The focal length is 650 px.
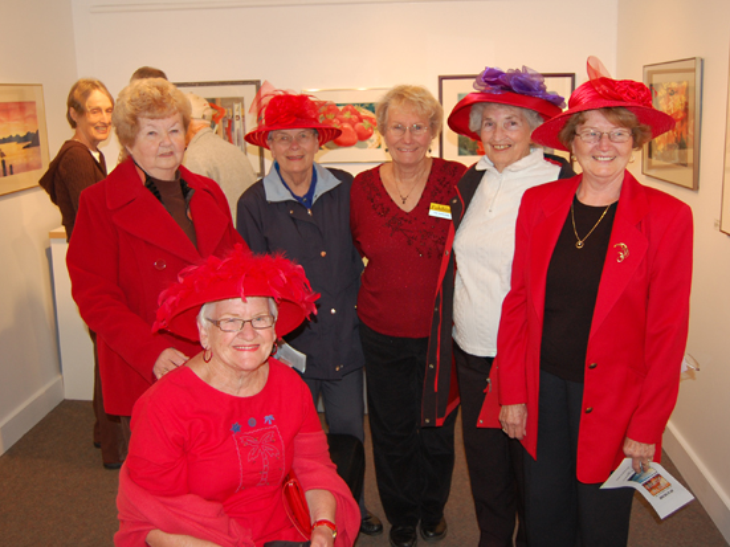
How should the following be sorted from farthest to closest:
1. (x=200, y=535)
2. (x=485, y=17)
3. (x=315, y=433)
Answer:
(x=485, y=17)
(x=315, y=433)
(x=200, y=535)

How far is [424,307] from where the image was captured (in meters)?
2.56

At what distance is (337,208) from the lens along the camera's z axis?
8.83 ft

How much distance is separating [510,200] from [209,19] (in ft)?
12.2

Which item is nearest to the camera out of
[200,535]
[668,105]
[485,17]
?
[200,535]

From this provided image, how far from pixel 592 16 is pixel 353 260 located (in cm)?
333

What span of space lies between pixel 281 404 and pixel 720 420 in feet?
7.42

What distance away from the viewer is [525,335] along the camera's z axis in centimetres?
215

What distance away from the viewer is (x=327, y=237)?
2657mm

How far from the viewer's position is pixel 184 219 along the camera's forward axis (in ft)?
7.70

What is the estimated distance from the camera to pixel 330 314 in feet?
8.83

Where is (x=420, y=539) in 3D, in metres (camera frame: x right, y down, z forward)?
(0.26, 1.24, 3.04)

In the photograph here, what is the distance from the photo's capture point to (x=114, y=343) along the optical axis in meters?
2.15

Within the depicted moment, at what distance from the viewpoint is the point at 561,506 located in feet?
7.20

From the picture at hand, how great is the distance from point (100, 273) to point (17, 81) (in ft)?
9.12

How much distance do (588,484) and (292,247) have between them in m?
1.39

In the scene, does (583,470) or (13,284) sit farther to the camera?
(13,284)

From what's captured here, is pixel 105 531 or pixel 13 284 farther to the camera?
pixel 13 284

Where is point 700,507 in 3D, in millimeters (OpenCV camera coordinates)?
(1651, 1155, 3183)

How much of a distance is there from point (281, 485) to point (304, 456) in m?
0.11

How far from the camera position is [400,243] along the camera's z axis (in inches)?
100

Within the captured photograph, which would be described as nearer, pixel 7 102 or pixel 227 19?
pixel 7 102
